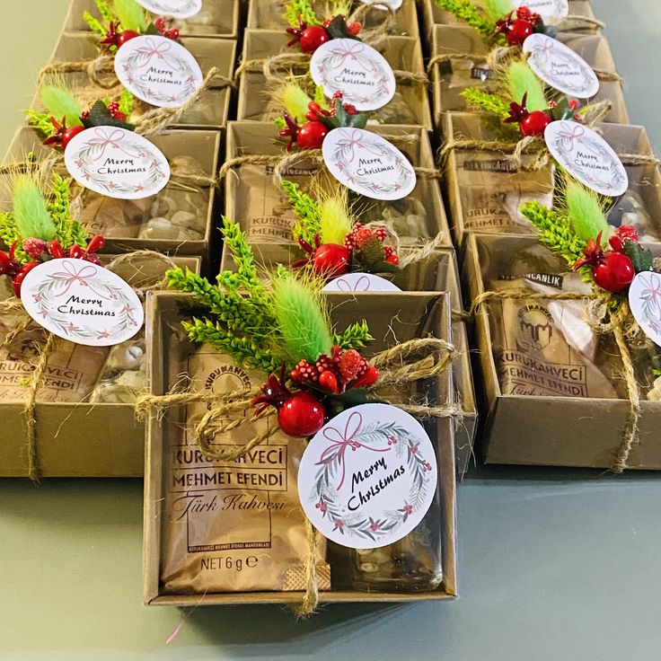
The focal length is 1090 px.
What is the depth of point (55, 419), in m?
0.40
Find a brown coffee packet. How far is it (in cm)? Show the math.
Pixel: (233, 501)
Edges: (209, 347), (245, 591)
Span in pixels = √((245 − 209)² + (591 − 347)²) = 247 px
Real span ≈ 8.4 cm
Distance from the camera = focal length × real span / span in pixels = 1090 × 8.4 / 247 = 37.1 cm
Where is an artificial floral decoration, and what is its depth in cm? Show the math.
Pixel: (279, 337)
Edges: (173, 268), (348, 405)
Span in pixels = √((348 − 173)² + (405 − 268)²) = 222 px
Real span ≈ 7.3 cm
Distance from the camera = focal length × real span / span in pixels = 1090 × 7.3 / 222 = 35.8 cm
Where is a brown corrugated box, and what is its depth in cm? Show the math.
Pixel: (340, 313)
Edges: (146, 529), (448, 335)
Span in pixels = √((448 − 146)² + (529 − 335)²) = 359 px
Real span ≈ 12.0 cm
Distance from the camera = focal length × real span / span in pixels = 1090 × 12.0 / 359 = 36.4 cm
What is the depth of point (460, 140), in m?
0.53
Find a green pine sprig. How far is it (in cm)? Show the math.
Pixel: (555, 231)
Edges: (526, 202), (580, 256)
Span in pixels = √((580 − 526)² + (256 − 202)²) = 76 px
Real span ≈ 3.1 cm
Distance from the camera = focal length × real span / span in pixels = 1090 × 3.1 / 76 = 44.5 cm
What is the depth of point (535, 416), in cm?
41.6
